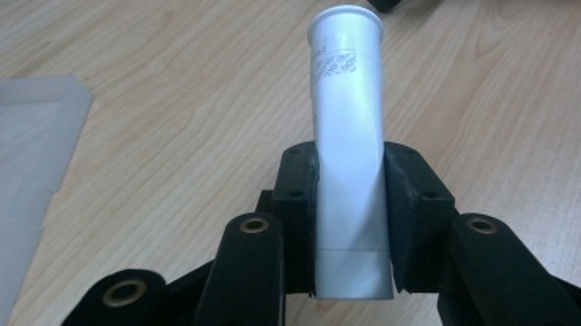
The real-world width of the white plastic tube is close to 2cm.
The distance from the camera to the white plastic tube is 10cm.
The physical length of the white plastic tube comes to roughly 9cm.
